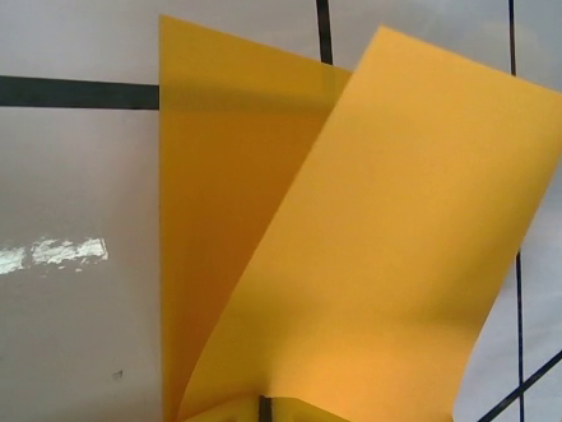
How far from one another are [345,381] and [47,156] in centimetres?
7.7

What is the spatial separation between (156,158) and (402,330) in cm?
7.3

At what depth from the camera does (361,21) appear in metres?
0.119

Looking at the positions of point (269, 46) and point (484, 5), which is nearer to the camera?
point (269, 46)

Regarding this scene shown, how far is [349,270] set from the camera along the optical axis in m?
0.107

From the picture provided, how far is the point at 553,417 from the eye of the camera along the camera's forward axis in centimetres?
21.2

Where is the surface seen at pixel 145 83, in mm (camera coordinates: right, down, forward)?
(-21, -20, 80)

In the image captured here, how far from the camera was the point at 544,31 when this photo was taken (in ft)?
0.657

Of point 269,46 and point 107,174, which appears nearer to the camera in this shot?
point 107,174

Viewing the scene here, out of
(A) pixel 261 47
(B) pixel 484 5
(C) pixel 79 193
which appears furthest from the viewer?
(B) pixel 484 5

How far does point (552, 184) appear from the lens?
0.207 metres

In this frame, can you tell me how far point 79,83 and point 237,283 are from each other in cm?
4.3

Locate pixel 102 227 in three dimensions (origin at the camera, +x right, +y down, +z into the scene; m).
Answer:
(-0.027, 0.003, 0.075)

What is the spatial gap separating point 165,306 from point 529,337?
161 mm

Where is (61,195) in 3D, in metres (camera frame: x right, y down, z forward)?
(-0.031, -0.002, 0.070)

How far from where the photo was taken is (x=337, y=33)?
0.113m

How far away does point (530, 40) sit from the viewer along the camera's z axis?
0.190 m

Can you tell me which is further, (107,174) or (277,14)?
(277,14)

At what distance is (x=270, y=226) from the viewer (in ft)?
0.315

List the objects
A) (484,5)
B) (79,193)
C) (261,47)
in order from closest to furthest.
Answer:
(79,193)
(261,47)
(484,5)

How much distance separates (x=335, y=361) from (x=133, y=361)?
0.047 m

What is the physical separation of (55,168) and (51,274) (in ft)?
0.049

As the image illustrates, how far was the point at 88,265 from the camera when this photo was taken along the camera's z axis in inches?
2.87
